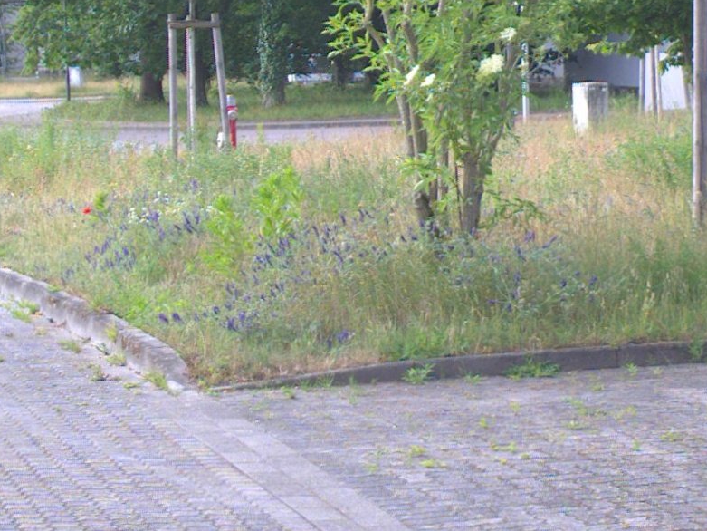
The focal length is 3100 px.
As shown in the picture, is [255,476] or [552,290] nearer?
[255,476]

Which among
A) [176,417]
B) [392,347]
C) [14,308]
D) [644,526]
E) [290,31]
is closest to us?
[644,526]

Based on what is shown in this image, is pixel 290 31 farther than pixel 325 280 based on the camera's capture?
Yes

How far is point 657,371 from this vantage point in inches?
591

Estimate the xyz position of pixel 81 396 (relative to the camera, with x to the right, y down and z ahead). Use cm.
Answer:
(-131, 63, 1501)

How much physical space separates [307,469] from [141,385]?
3012mm

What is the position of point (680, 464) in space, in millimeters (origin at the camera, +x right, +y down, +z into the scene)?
(1276, 771, 12122)

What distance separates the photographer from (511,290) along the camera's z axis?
15562 mm

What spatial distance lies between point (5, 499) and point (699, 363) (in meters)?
4.44

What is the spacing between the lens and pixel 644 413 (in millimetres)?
13729

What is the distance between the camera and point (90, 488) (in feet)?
39.4

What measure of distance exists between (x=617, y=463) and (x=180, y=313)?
4.68m

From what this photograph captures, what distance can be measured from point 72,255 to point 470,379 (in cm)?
704

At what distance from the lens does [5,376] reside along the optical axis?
52.4 ft

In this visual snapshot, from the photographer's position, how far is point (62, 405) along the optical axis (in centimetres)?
1460

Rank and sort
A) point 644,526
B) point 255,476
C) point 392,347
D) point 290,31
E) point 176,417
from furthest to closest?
1. point 290,31
2. point 392,347
3. point 176,417
4. point 255,476
5. point 644,526

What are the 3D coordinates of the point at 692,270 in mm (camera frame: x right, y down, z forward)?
(1765, 25, 16142)

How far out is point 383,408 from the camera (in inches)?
562

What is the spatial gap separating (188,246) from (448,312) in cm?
383

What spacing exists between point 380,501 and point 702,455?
152 centimetres

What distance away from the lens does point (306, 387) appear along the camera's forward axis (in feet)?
48.2

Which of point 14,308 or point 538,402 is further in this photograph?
point 14,308

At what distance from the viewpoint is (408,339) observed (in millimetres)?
15156
